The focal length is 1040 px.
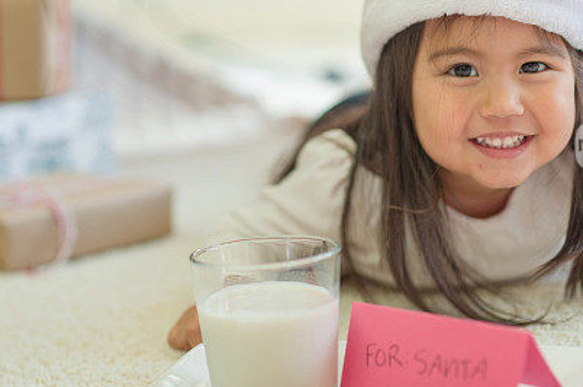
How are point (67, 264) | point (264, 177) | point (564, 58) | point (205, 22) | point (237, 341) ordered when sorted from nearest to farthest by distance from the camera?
point (237, 341) → point (564, 58) → point (67, 264) → point (264, 177) → point (205, 22)

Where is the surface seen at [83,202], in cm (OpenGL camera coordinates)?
(-25, -1, -124)

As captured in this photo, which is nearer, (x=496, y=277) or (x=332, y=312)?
(x=332, y=312)

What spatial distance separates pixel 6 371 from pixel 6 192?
47 centimetres

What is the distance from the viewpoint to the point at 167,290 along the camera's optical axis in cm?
109

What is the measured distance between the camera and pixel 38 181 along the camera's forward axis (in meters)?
1.36

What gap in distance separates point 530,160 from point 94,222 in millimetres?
564

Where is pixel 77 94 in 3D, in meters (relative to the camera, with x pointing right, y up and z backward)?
(-0.32, 0.15, -1.55)

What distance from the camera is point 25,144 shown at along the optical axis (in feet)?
4.82

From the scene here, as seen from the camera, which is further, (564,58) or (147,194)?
(147,194)

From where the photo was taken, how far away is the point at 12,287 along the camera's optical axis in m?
1.13

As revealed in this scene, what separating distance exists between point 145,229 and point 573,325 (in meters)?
0.57

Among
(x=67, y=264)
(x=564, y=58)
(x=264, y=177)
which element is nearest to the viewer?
(x=564, y=58)

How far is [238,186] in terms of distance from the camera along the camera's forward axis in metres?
1.55

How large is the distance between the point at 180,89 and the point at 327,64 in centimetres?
67

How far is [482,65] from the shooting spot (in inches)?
34.1

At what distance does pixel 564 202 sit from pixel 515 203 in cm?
5

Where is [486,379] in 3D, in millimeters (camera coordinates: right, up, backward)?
(123, -117, -661)

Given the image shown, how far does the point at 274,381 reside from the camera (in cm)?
71

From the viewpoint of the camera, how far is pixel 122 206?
1.25 m

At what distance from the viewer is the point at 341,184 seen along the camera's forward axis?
100cm

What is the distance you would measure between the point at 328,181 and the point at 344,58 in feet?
5.63
